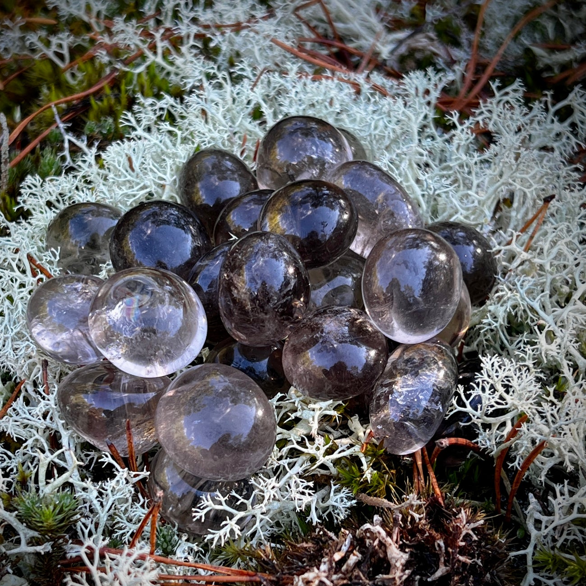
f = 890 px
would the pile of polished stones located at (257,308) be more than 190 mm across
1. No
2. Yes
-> 1. No
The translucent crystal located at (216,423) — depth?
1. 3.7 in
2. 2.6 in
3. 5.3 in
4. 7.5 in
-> 4. 7.5 in
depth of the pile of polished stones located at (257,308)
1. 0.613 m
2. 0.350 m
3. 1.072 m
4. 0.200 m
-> 4. 0.200 m
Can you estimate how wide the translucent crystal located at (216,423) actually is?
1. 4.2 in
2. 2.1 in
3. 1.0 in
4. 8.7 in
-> 3. 1.0 in
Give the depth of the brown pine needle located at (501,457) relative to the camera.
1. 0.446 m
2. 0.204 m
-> 2. 0.204 m
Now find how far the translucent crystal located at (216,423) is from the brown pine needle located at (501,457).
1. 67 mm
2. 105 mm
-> 1. 67 mm
